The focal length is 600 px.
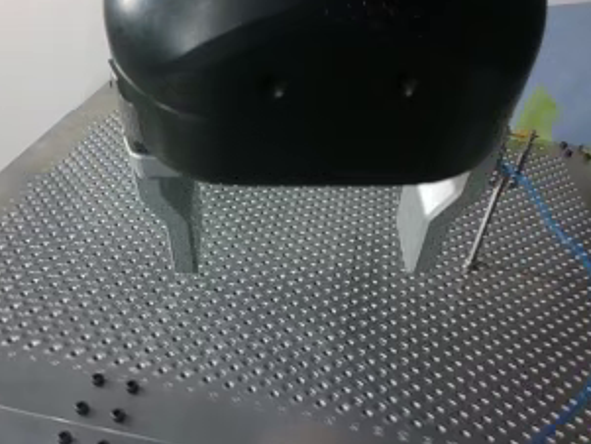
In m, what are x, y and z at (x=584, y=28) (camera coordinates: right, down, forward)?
(0.607, -0.408, 1.319)

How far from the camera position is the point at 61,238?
0.65 m

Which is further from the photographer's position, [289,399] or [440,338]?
[440,338]

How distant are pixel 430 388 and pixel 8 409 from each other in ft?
1.17

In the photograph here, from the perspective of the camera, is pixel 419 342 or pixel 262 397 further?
pixel 419 342

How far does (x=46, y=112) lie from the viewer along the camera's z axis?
1612 mm

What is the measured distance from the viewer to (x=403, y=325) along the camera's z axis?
602 mm

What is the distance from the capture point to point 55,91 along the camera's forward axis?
1.57m

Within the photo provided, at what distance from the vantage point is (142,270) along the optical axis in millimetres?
621

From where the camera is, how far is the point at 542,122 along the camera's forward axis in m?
1.04

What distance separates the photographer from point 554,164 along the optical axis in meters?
0.96

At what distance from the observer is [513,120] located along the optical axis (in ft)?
3.41

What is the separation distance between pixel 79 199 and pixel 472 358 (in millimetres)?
481

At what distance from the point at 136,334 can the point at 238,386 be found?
0.11 m

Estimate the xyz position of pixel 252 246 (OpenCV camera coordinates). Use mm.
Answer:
(-49, 28, 680)

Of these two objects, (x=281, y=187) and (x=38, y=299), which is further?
(x=281, y=187)

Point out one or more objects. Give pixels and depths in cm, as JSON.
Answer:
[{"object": "thin post", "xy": [482, 232], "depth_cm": 67.8}]

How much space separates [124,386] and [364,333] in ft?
0.76
